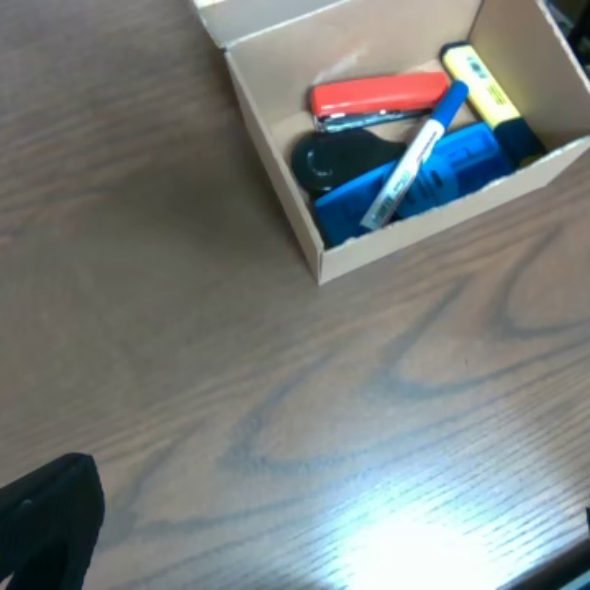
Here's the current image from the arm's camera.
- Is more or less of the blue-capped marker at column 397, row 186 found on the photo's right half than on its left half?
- More
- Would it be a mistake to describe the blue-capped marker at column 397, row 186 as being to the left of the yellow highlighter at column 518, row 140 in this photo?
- No
